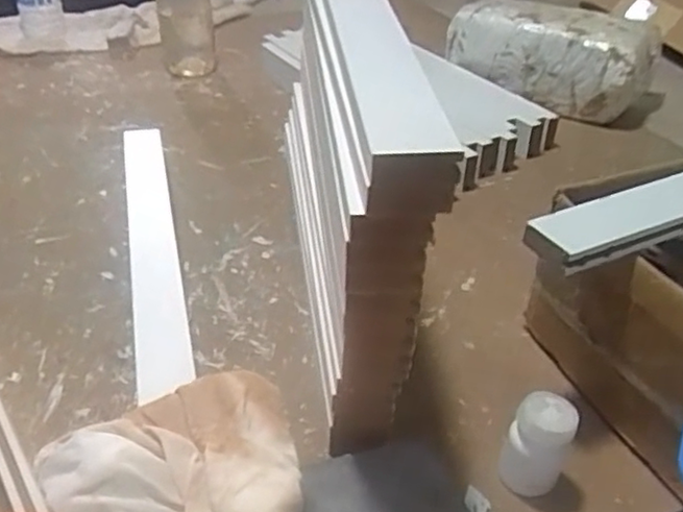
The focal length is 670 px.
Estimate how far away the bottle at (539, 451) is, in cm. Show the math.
Edges: (556, 394), (517, 496)
True size ~ 6.8 cm
Apparent size = sqrt((556 - 517)**2 + (496 - 394)**2) = 109 px
Depth = focal length * true size / apparent size = 670 * 6.8 / 109 = 41.8 cm
